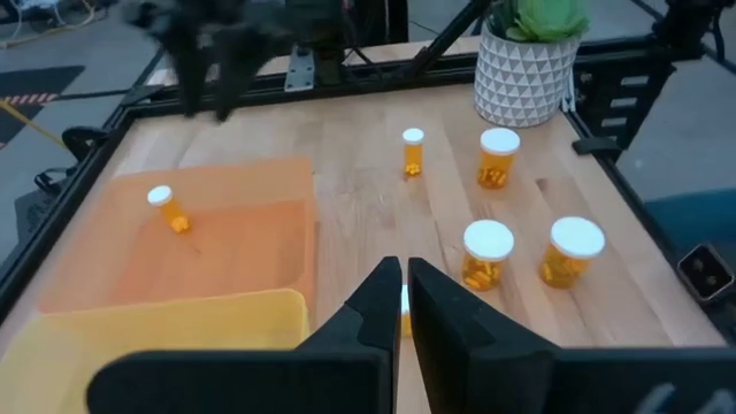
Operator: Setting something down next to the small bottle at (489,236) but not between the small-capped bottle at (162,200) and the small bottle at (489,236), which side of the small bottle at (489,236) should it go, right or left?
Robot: Right.
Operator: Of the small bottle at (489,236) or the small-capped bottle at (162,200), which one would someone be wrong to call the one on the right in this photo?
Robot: The small-capped bottle.
